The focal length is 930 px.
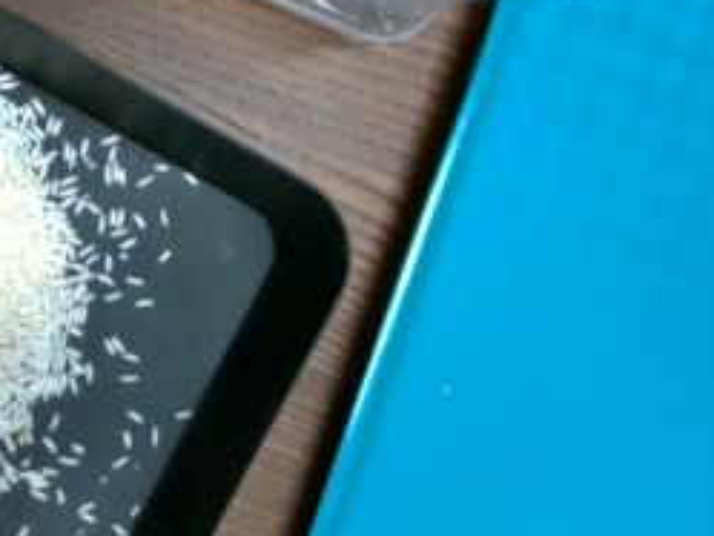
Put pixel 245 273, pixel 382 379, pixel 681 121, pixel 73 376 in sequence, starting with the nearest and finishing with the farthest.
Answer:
pixel 73 376
pixel 245 273
pixel 382 379
pixel 681 121

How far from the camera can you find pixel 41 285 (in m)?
0.29

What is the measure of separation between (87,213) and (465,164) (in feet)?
0.44

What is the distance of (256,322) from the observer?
313mm

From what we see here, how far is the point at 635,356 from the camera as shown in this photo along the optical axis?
1.234ft

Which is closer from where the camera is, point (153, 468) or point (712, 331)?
point (153, 468)

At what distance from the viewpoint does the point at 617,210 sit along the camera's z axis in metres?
0.37

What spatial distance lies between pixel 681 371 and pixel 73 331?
229mm

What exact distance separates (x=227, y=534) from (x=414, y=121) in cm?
15.8

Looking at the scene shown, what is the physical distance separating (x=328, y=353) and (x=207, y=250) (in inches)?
2.24

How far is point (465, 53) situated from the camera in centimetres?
34.4

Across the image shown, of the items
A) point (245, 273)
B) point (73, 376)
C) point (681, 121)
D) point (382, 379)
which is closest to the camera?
point (73, 376)

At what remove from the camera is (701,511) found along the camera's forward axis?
0.39m

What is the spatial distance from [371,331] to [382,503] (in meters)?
0.06

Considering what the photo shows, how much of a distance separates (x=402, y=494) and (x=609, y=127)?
0.15 metres

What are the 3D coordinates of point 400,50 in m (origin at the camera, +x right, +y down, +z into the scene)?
(0.013, -0.075, 0.334)

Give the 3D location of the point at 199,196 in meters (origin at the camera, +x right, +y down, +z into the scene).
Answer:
(-0.052, -0.024, 0.306)

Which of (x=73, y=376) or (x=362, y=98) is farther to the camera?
(x=362, y=98)

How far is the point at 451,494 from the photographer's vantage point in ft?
1.15

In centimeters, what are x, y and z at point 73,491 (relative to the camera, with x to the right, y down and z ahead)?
(-9.3, 7.5, 29.7)

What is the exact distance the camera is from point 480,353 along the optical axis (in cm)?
35.1

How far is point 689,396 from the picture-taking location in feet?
1.27

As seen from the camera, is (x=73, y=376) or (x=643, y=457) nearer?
(x=73, y=376)
